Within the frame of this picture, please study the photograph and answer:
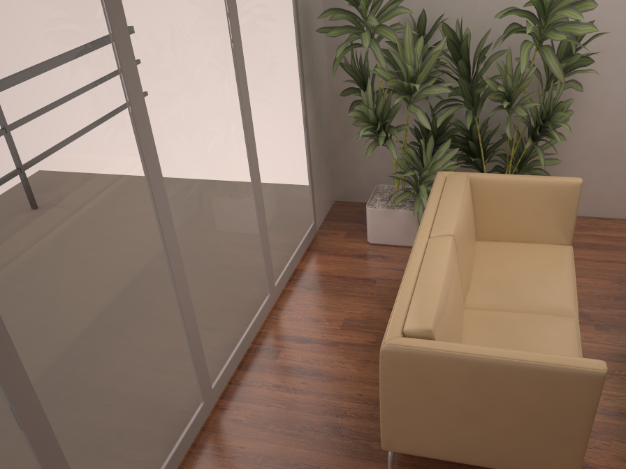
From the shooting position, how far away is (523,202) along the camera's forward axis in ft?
12.4

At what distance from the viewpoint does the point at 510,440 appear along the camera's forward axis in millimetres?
2510

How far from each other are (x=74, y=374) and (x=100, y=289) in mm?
327

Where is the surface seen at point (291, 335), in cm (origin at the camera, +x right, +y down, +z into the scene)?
(-14, 64, 386)

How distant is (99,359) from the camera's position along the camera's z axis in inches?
91.9

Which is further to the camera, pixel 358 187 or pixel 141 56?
pixel 358 187

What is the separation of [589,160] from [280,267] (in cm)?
248

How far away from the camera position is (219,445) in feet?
10.1

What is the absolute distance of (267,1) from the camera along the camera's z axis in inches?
146

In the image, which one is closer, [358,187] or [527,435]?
[527,435]

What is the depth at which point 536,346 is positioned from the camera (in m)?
2.94

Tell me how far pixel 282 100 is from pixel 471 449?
247 centimetres

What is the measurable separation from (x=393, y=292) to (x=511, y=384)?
1.84m

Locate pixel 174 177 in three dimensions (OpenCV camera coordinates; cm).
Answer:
(-62, -25, 280)

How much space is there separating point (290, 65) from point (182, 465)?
259cm

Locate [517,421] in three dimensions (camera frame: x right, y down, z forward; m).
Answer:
(0.84, 0.77, 2.45)

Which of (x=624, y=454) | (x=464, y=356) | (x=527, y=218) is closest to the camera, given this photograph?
(x=464, y=356)

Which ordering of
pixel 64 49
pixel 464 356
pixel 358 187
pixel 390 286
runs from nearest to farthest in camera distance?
pixel 64 49 → pixel 464 356 → pixel 390 286 → pixel 358 187

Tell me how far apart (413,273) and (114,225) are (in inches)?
53.5

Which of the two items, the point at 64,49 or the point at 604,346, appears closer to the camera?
the point at 64,49

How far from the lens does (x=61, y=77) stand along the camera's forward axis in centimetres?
208

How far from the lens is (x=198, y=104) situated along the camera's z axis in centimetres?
299

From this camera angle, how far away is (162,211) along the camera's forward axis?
2706 millimetres
